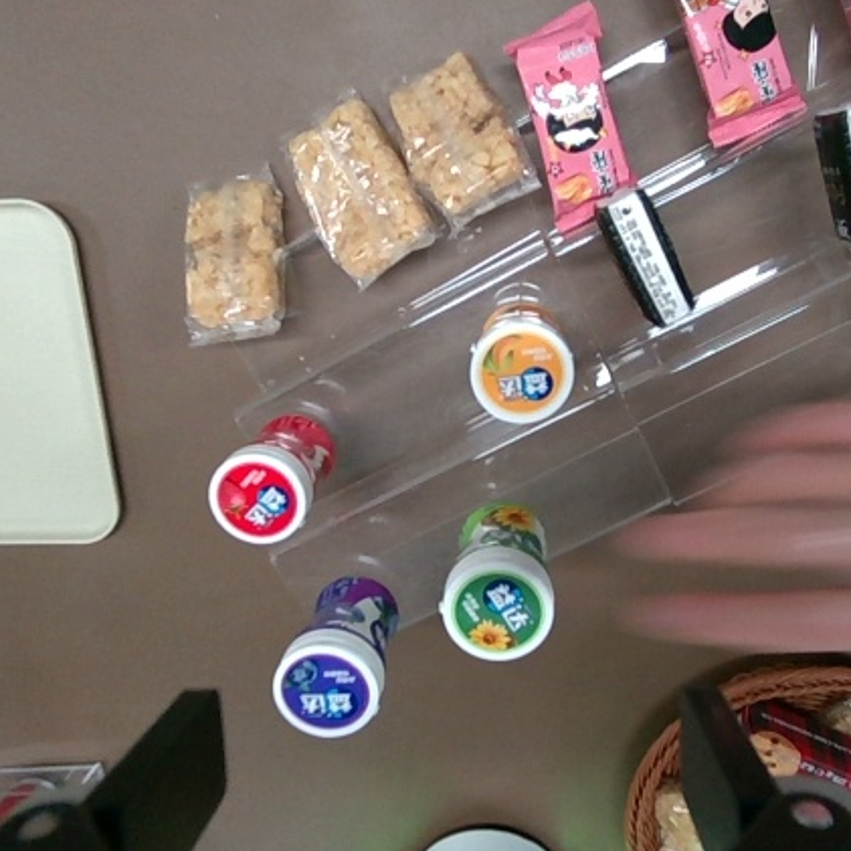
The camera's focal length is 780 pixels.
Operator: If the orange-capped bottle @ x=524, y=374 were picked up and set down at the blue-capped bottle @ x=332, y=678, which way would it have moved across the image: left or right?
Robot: left
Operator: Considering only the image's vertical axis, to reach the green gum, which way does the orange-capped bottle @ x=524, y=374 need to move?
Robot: down
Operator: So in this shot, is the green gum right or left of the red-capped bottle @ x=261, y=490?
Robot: right
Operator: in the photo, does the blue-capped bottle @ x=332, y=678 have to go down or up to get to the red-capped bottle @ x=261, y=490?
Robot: up
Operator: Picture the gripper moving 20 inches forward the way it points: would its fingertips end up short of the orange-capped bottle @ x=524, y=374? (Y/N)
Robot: N
